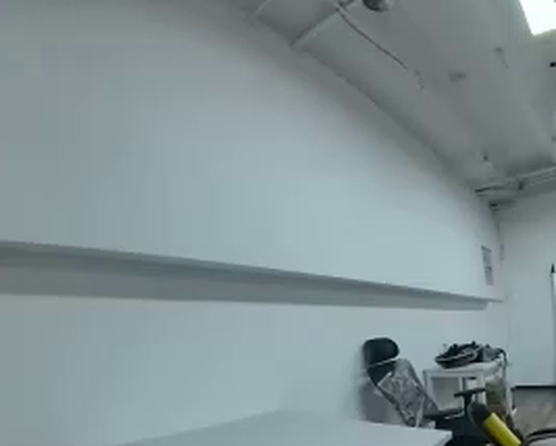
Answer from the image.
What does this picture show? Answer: It shows the inside of a mostly bare room with a large white wall, with an office chair and some furniture in the lower right.
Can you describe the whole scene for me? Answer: A tall, plain white wall with a long horizontal ledge fills most of the view, beneath a pale ceiling with exposed pipes and a bright light. In the lower right there is an office chair with a black headrest, a small white table with dark items piled on it, and something yellow and black in front. A pale flat surface runs along the bottom edge.
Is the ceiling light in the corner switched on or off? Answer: Switched on
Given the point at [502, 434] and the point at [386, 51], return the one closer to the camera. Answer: The point at [502, 434]
